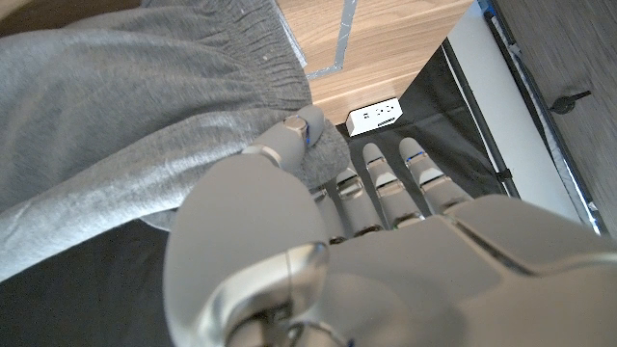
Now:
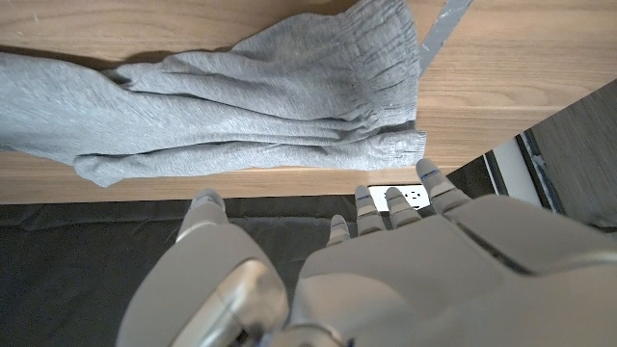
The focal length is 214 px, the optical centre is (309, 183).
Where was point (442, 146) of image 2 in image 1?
[395, 57]
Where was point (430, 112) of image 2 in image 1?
[374, 30]
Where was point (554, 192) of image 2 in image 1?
[531, 77]
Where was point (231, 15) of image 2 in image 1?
out of view
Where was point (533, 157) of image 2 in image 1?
[509, 47]
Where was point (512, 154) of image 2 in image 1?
[488, 49]
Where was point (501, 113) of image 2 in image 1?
[429, 15]
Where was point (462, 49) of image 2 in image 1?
out of view
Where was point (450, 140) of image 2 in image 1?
[400, 50]
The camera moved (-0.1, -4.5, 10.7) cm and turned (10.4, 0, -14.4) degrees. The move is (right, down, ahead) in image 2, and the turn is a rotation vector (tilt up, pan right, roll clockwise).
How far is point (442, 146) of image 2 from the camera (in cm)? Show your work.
Same point in image 1: (395, 57)
Lens distortion: small, but non-square pixels can throw off triangulation
Depth: about 33.8 cm
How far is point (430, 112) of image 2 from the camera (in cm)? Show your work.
Same point in image 1: (374, 30)
Lens distortion: small, but non-square pixels can throw off triangulation
Depth: about 25.7 cm
